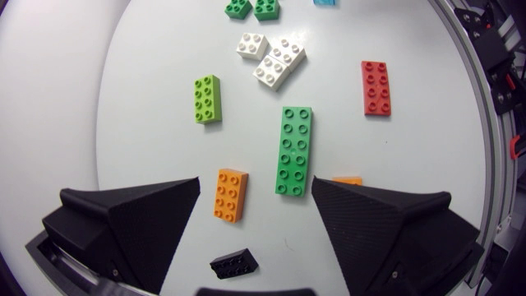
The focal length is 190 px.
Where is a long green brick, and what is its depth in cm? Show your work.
Location: (295, 150)
Edges: (289, 196), (298, 107)
Span in pixels = √((298 − 289)² + (196 − 107)²) = 89 px
Real span ≈ 9.5 cm
Distance = focal length × real span / span in pixels = 190 × 9.5 / 89 = 20.3 cm
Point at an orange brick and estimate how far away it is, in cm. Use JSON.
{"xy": [228, 195], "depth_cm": 21.1}
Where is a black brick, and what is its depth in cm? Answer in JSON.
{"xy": [233, 263], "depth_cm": 20.2}
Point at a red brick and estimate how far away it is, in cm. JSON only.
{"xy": [376, 87], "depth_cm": 16.9}
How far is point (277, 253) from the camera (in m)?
0.202
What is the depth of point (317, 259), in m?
0.182
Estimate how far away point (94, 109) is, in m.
0.451
